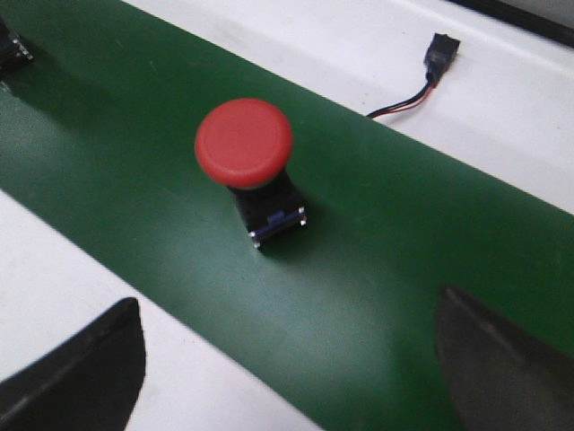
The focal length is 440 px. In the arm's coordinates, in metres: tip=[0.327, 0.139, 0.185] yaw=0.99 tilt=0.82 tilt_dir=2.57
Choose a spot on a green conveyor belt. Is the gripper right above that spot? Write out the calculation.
Green conveyor belt: at (326, 312)
Where the gripper would land: (298, 369)
Error right in the picture ≈ 0.014 m
Error up in the picture ≈ 0.025 m
Picture right, in the arm's axes = (cos(yaw), sin(yaw)) = (cos(0.99), sin(0.99)) = (0.549, 0.836)
Picture up, in the arm's axes = (-sin(yaw), cos(yaw)) = (-0.836, 0.549)
Move = error right · picture right + error up · picture up = 0.014 · (0.549, 0.836) + 0.025 · (-0.836, 0.549) = (-0.013, 0.025) m
Goal = tip + move = (0.327, 0.139) + (-0.013, 0.025) = (0.314, 0.164) m
Distance to move = √((-0.013)² + 0.025²) = 0.028 m
Lined up (within 0.02 m)? 0.028 ≥ 0.02, so no
